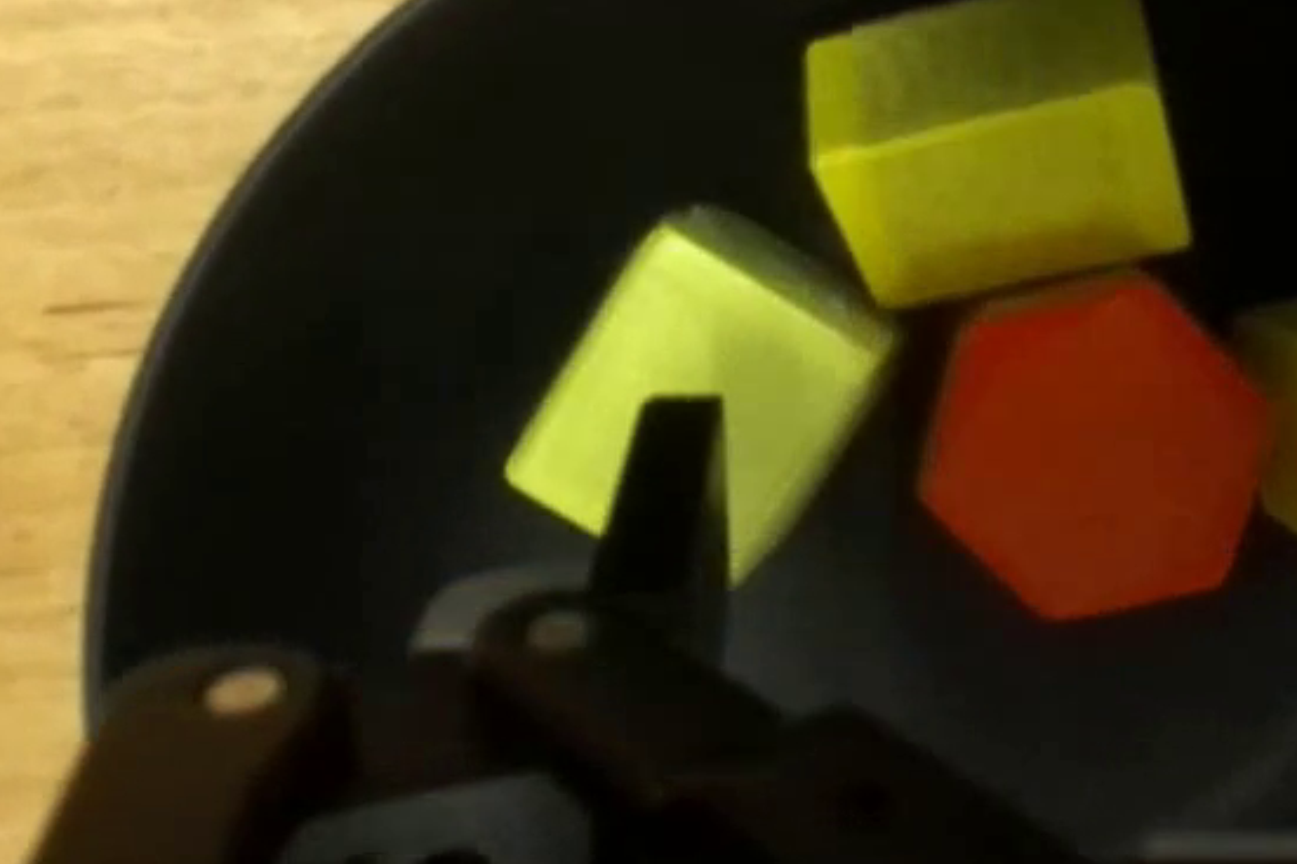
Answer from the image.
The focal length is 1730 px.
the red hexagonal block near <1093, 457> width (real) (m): 0.040
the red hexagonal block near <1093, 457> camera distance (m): 0.183
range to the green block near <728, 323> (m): 0.183
